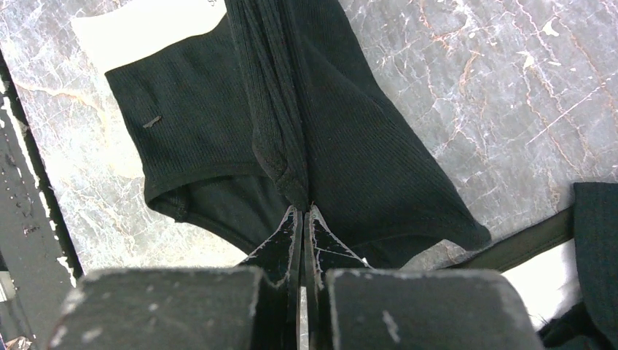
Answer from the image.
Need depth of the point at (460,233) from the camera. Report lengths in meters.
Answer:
0.154 meters
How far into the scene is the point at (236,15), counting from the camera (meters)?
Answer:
0.152 meters
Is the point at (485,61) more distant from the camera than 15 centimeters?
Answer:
yes
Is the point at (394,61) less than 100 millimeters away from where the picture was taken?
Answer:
no
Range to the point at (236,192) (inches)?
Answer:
8.0 inches
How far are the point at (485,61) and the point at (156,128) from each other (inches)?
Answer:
8.6 inches
